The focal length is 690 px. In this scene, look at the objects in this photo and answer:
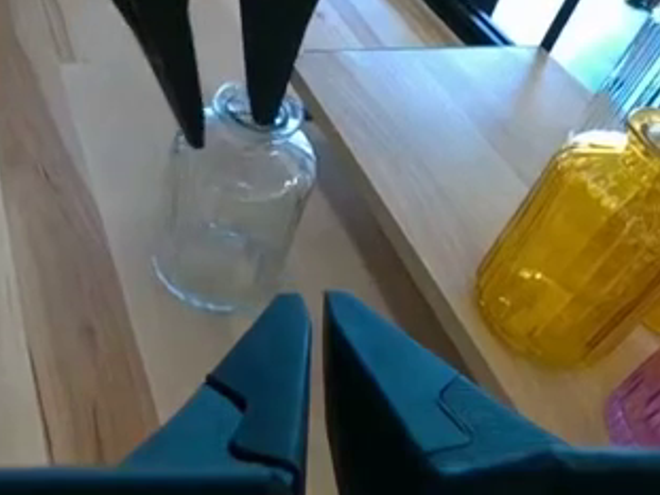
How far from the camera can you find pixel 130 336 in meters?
0.290

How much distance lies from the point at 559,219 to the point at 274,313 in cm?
18.6

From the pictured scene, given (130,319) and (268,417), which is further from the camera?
(130,319)

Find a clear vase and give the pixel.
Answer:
[232,215]

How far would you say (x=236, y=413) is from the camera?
0.221 feet

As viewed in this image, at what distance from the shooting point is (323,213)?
0.377m

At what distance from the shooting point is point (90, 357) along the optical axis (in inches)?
10.90

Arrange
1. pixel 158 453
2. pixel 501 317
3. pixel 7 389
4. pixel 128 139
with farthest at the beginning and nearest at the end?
pixel 128 139, pixel 501 317, pixel 7 389, pixel 158 453

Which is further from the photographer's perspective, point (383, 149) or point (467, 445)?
point (383, 149)

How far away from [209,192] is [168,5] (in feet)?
0.258

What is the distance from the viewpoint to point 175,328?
0.299 metres

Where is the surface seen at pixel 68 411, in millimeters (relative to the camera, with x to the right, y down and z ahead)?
(-101, 63, 259)

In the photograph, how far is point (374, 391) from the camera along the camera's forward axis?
0.074 metres

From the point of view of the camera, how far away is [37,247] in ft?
0.999

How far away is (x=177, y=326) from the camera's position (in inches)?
11.82

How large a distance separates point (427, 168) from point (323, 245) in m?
0.065

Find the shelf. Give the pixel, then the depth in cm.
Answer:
(406, 122), 37.8 cm

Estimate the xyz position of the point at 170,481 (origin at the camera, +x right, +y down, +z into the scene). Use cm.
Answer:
(-0.8, 1.2, 3.5)
